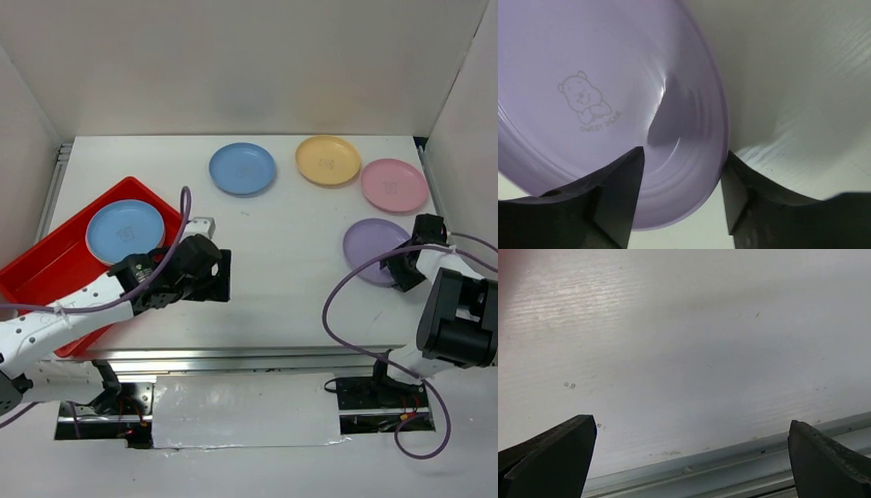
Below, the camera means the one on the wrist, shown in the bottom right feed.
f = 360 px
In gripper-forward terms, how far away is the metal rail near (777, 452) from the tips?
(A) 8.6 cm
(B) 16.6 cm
A
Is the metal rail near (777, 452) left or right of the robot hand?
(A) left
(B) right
B
